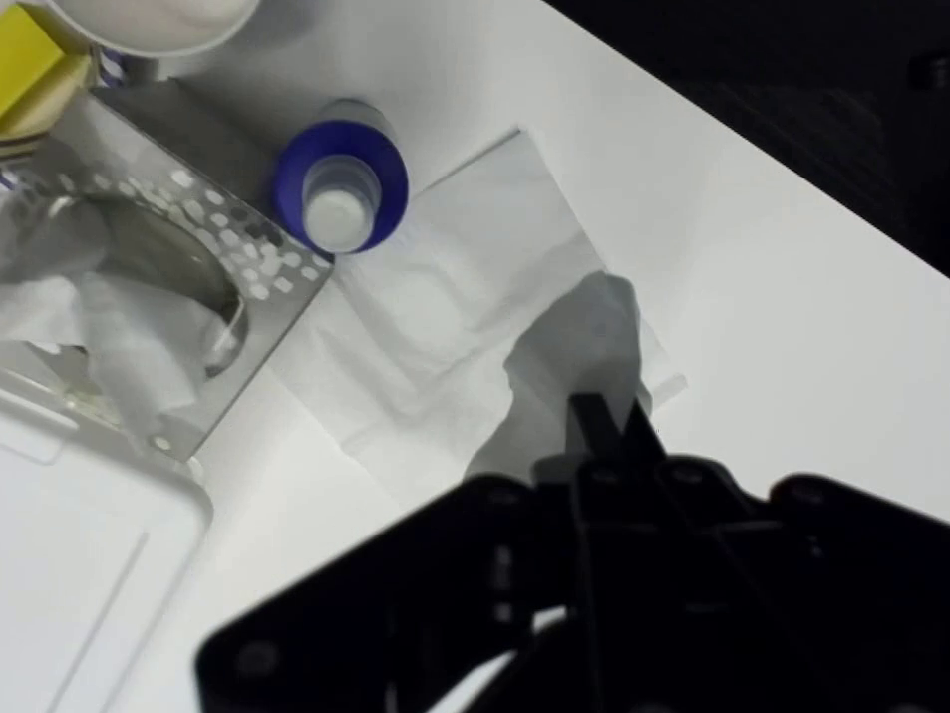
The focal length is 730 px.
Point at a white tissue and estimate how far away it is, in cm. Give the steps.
Pixel: (389, 357)
Edge pixels: (345, 450), (542, 164)
Span in pixels = sqrt((542 - 345)^2 + (450 - 164)^2) = 347 px
Physical span: about 21.2 cm
Distance = focal length * physical span / span in pixels = 730 * 21.2 / 347 = 44.6 cm
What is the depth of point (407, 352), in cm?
44.3
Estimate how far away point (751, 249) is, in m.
0.460
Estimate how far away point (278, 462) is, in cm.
46.7
